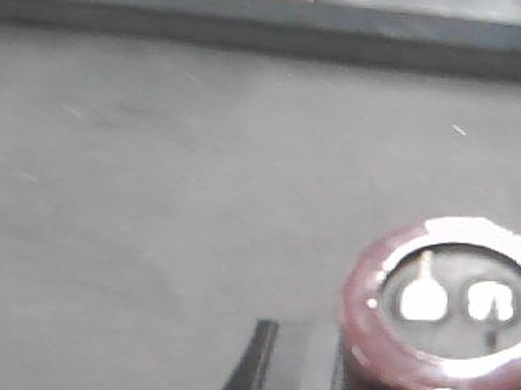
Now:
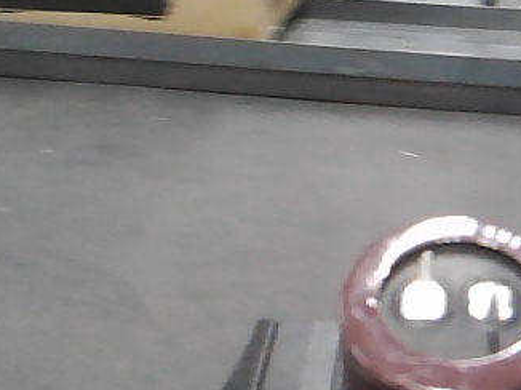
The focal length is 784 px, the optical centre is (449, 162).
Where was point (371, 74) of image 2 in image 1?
[419, 38]
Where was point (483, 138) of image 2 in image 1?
out of view
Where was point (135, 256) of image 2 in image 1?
[164, 236]
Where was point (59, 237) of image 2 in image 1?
[84, 210]
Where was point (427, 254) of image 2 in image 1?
moved
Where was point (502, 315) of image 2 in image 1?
moved
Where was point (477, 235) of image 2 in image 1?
moved
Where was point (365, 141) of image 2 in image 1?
[411, 113]
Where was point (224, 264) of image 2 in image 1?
[260, 249]
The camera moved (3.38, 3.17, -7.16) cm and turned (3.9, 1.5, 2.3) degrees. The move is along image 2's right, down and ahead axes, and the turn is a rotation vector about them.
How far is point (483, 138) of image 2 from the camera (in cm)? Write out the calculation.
Same point in image 1: out of view, so can't triangulate
Estimated depth ≈ 93.3 cm
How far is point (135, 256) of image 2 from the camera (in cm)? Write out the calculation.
Same point in image 1: (164, 236)
Lens distortion: small
Corrected for the turn = (164, 236) rotated by (-3.9, -1.5, -2.3) degrees = (142, 303)
Disparity in y = 303 - 256 = 47 px
Pixels from centre = 303 - 162 = 141 px
Depth = (focal length * move down - pixels from centre * move ahead) / disparity = (784 * 3.17 - 141 * (-7.16)) / 47 = (2485.28 - (-1009.56)) / 47 = 3494.84 / 47 = 74.4 cm
